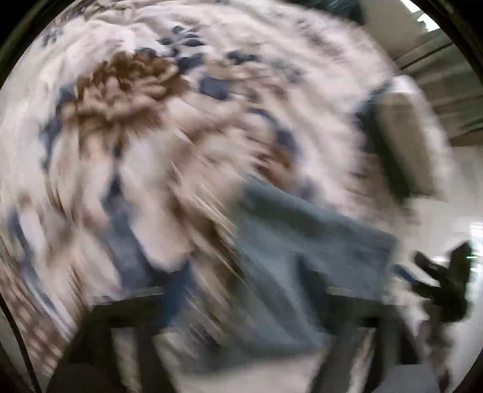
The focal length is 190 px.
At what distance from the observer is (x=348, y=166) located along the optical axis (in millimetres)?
255

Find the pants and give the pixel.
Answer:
[302,242]

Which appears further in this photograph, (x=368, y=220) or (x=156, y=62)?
(x=368, y=220)

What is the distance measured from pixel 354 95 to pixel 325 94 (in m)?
0.121

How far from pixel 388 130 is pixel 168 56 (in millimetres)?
387

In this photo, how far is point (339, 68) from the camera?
29.9 centimetres

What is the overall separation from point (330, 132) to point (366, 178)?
0.112 metres

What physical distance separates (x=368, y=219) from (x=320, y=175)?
14.3cm

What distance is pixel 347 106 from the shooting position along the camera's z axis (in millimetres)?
279

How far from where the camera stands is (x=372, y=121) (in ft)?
0.893

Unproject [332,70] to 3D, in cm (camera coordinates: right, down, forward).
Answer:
(18.4, -28.2, 28.1)

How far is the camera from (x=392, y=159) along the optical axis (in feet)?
0.887

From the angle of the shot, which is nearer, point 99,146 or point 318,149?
point 99,146

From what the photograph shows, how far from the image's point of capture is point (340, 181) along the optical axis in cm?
24.5

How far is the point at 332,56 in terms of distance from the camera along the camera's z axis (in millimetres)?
297

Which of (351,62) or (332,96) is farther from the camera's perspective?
(351,62)

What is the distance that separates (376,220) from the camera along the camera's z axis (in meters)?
0.285

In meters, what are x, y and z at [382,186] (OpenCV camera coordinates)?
(0.288, -0.040, 0.307)
